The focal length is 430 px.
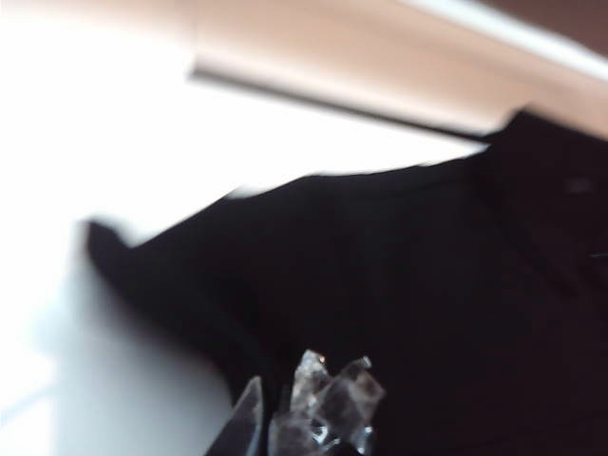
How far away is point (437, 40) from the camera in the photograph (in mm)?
370

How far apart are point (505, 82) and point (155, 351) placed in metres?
0.37

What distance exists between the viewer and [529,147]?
13.61 inches

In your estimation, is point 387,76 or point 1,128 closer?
point 1,128

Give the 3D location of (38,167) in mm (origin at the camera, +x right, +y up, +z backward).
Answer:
(-112, 25, -177)

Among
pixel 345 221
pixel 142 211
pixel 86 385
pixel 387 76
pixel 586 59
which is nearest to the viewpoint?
pixel 86 385

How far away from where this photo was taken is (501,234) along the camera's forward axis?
28.7 cm

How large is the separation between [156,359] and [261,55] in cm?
18.6

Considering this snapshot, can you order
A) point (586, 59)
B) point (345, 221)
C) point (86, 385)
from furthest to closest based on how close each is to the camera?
point (586, 59), point (345, 221), point (86, 385)

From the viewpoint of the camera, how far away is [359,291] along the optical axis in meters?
0.22

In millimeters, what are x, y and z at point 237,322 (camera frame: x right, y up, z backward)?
(-32, -40, -186)

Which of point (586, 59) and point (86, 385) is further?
point (586, 59)

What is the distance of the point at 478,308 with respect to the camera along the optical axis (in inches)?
9.81

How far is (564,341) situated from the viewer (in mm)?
266

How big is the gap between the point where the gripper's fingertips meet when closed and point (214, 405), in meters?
0.09

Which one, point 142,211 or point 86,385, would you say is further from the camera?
point 142,211

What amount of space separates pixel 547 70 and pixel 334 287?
1.254 ft

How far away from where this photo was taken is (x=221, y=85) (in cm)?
23.9

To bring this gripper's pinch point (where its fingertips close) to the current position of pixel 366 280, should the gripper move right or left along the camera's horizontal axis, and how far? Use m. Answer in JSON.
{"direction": "right", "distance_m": 0.038}

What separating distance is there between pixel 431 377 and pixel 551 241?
5.98 inches

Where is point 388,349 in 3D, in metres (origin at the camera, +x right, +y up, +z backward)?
(0.037, -0.059, -0.212)

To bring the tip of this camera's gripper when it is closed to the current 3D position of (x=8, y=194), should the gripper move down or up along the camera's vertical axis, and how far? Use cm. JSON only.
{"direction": "up", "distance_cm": 5.1}

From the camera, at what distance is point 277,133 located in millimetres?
244

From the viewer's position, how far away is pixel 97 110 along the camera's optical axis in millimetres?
199

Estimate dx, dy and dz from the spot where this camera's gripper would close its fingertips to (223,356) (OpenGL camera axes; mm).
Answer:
(-27, -15, -83)

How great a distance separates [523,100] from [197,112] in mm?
310

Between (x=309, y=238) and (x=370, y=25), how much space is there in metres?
0.20
